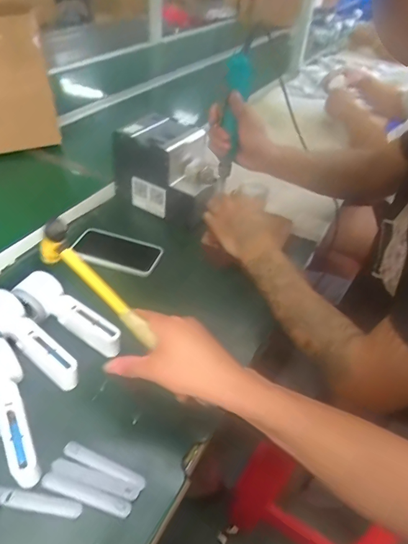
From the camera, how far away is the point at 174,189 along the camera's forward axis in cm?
70.8

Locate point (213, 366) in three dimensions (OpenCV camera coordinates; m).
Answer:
(0.010, 0.094, 0.392)

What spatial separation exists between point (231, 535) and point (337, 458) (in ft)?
2.783

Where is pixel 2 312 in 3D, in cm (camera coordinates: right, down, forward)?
(-25.2, 5.1, 49.0)

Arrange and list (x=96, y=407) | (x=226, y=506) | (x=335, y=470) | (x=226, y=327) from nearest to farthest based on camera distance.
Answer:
1. (x=335, y=470)
2. (x=96, y=407)
3. (x=226, y=327)
4. (x=226, y=506)

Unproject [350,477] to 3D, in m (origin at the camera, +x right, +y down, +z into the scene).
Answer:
(0.137, 0.193, 0.373)

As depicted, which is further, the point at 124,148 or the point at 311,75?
the point at 311,75

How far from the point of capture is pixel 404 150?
2.419ft

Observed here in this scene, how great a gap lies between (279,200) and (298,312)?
1.120 ft

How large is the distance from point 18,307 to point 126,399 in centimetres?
18.1

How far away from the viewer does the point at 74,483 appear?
1.329 feet

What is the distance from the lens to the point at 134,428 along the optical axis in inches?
17.89

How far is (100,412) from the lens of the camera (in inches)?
18.49

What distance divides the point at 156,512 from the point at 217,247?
0.395 metres

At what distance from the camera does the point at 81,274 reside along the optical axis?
0.449 m

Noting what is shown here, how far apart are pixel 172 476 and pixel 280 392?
0.147 meters

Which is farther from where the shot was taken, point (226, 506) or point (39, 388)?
point (226, 506)

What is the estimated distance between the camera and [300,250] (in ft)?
2.642

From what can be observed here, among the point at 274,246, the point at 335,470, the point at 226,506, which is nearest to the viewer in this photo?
the point at 335,470

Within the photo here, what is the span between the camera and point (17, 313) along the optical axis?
1.624 ft

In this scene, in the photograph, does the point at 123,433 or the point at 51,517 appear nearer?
the point at 51,517

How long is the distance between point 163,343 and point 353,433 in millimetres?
204

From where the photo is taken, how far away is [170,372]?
1.289 ft
